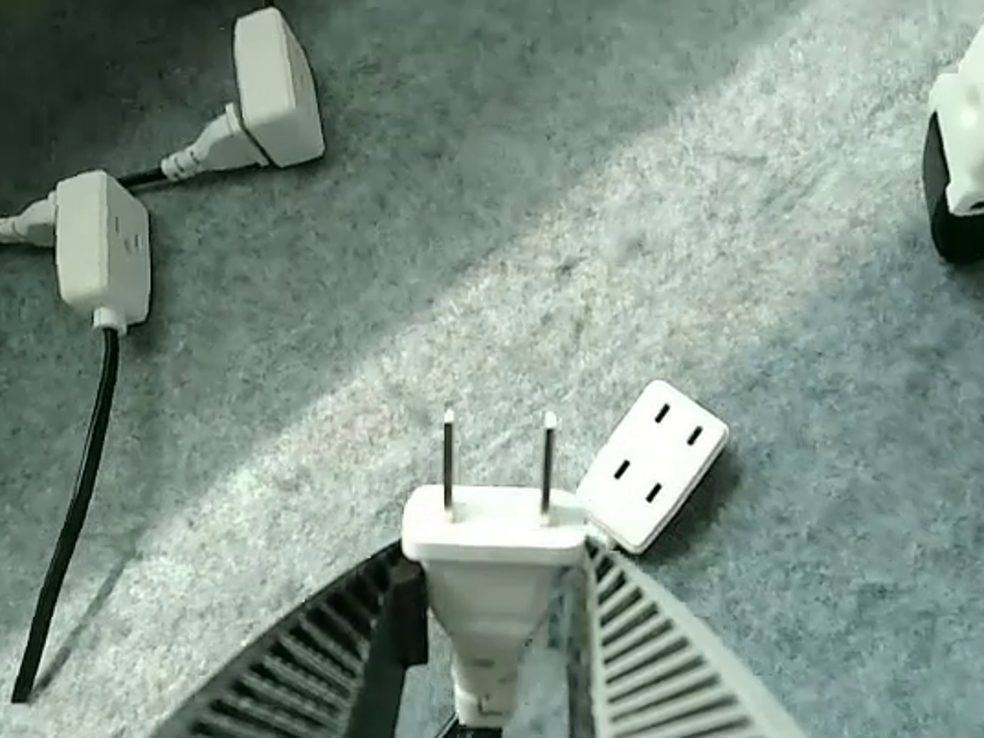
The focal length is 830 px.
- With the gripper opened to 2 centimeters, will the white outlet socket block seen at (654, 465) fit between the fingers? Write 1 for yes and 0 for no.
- 0
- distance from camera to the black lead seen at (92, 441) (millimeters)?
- 281 millimeters
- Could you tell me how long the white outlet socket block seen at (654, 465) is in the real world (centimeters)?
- 4.9 centimeters
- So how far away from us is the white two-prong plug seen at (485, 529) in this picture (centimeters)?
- 11.4 centimeters
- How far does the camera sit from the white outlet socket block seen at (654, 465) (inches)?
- 10.0 inches
